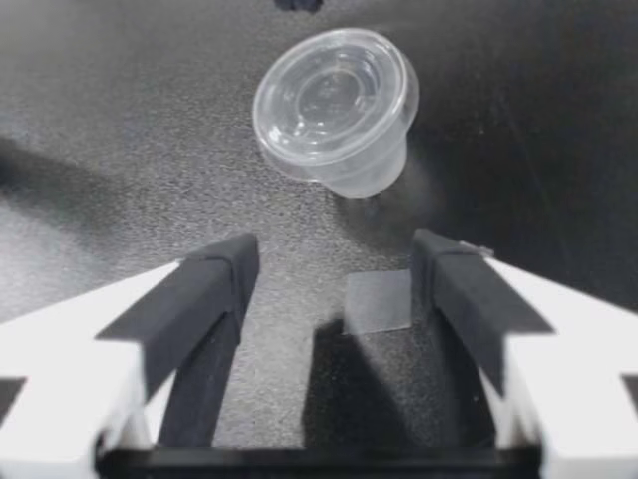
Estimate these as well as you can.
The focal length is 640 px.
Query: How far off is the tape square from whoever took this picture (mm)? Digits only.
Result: 173
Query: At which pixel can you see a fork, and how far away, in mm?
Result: Not in frame.
